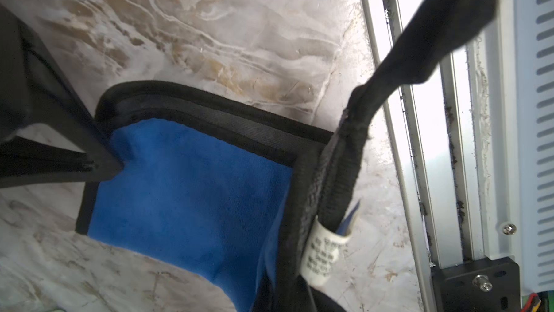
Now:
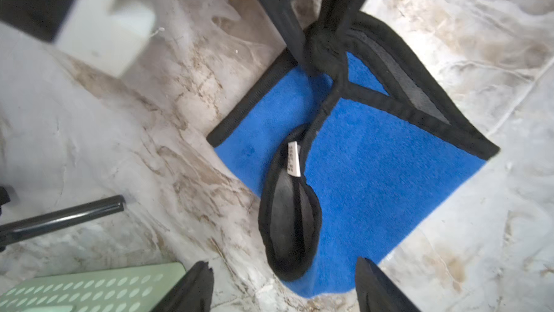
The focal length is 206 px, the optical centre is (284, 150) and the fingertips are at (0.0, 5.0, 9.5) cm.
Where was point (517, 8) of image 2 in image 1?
[275, 55]
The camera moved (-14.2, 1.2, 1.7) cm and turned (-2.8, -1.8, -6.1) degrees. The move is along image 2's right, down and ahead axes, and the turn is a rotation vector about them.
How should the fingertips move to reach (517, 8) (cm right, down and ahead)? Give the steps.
Match in image 1: (275, 55)
Lens distortion: small
With the camera's turn undone = (275, 55) rotated by (2.8, 1.8, 6.1) degrees = (292, 42)
Shift in x = 292 − 517 = -225 px
Pixels from centre = 292 − 284 = 8 px
Depth = (focal length × move right − pixels from centre × move ahead) / shift = (206 × (-14.2) − 8 × 1.7) / (-225) = (-2925.2 − 13.6) / (-225) = -2938.8 / (-225) = 13.1 cm
Right of the camera ≈ 14.8 cm
Down from the camera ≈ -8.5 cm
From the fingertips = (right, down, depth) − fingertips = (14.8, -8.5, 13.1) − (0.0, 5.0, 9.5) = (14.8, -13.5, 3.6) cm
Between the fingers? no
